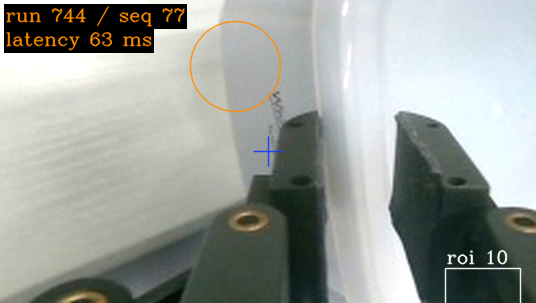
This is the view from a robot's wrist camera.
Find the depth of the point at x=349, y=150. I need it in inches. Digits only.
4.3

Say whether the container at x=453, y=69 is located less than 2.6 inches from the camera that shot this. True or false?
false

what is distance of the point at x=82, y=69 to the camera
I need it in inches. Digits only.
7.5

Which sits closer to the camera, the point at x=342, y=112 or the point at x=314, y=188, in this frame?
point at x=314, y=188

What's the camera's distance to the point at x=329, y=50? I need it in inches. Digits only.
4.2

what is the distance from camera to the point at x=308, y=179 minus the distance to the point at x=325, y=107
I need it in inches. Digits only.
-1.1

